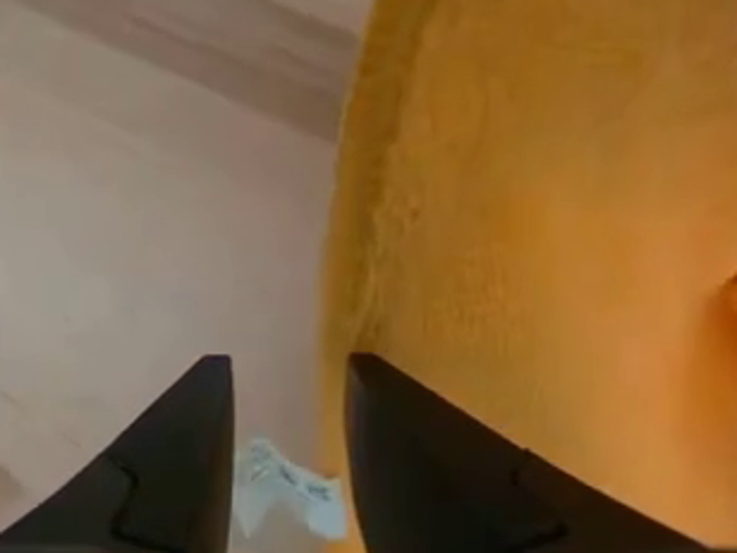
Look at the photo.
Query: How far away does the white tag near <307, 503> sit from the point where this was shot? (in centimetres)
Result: 18.3 centimetres.
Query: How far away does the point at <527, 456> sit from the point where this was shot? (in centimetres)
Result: 8.0 centimetres.
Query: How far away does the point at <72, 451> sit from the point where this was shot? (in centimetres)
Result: 18.4 centimetres.
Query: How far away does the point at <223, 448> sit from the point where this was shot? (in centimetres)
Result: 8.2 centimetres.
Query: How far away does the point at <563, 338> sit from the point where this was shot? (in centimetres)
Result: 16.6 centimetres.
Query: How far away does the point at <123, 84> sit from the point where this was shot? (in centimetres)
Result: 19.5 centimetres.
